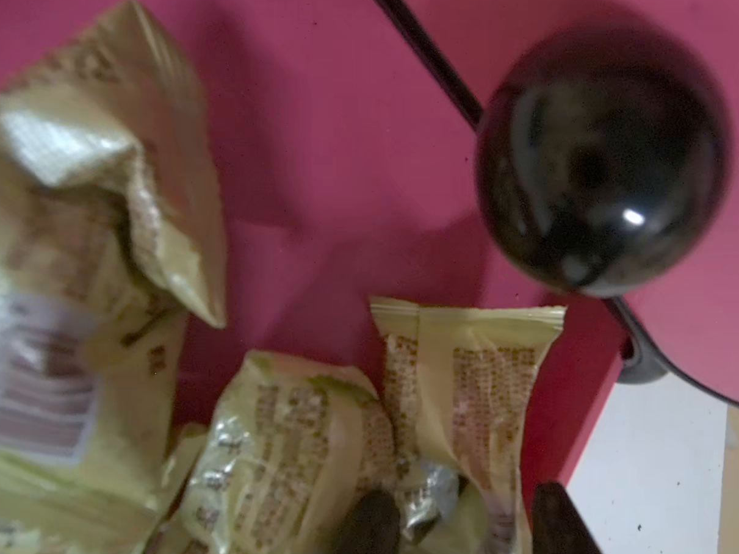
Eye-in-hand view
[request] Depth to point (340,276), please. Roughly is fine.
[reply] 12 cm
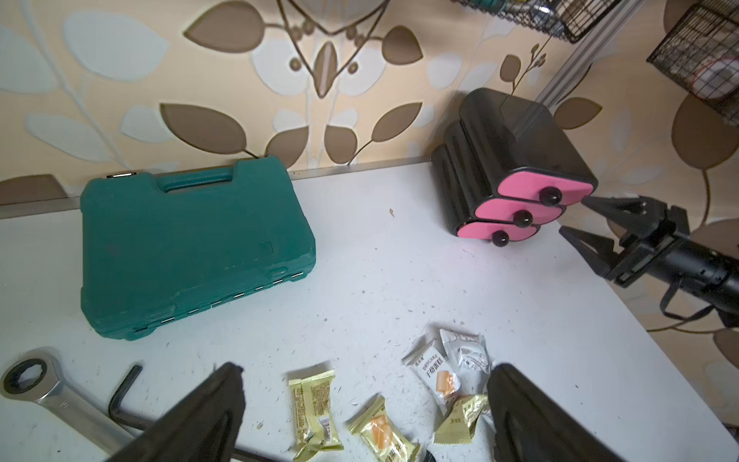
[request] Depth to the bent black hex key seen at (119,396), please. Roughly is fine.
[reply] 26 cm
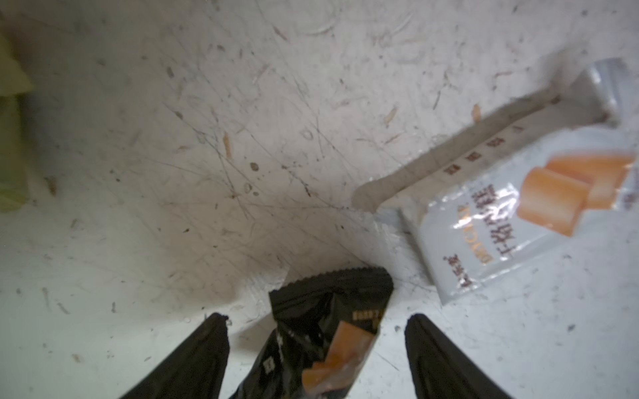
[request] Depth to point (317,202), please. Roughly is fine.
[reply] 9 cm
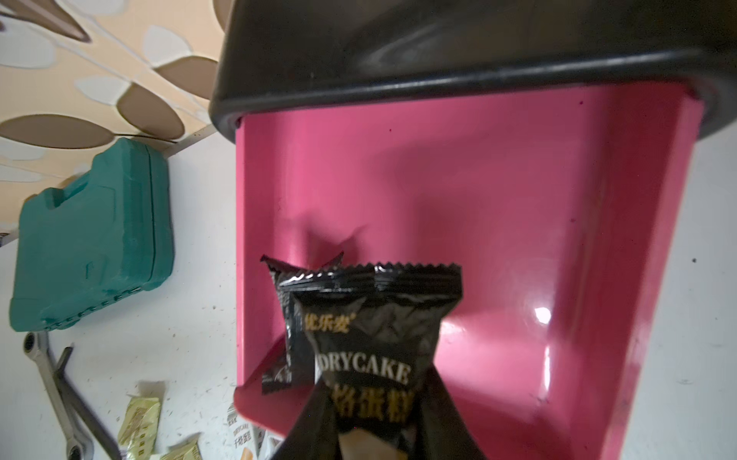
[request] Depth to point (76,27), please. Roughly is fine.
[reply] 23 cm
